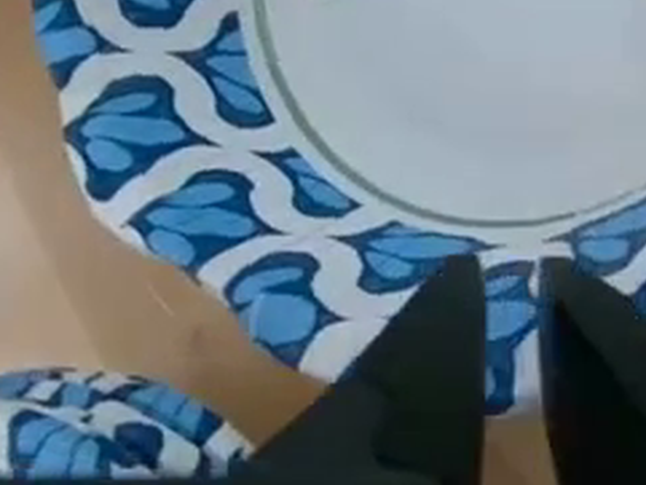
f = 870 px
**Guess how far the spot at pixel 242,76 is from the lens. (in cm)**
19.2 cm

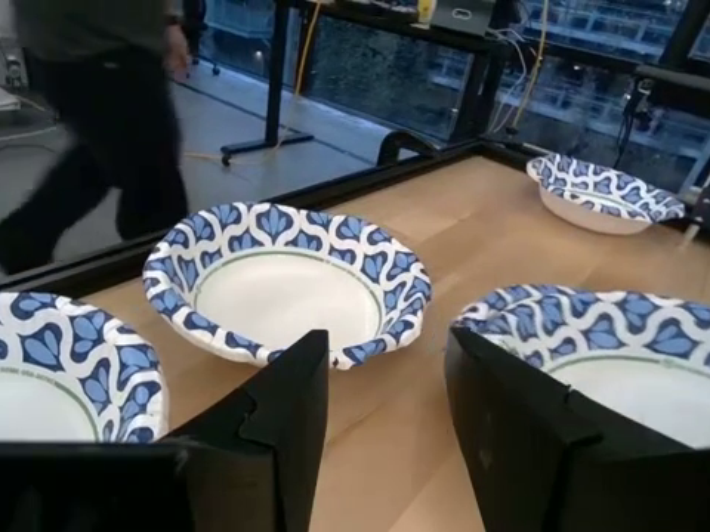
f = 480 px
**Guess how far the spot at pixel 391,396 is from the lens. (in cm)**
28.4 cm

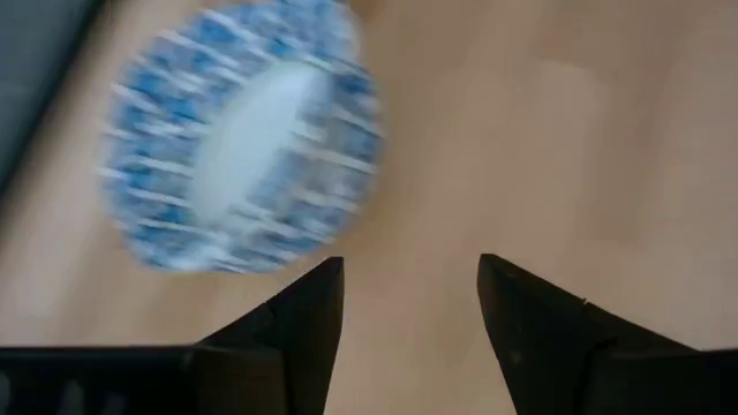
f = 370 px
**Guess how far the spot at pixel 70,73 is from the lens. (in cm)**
37.5 cm

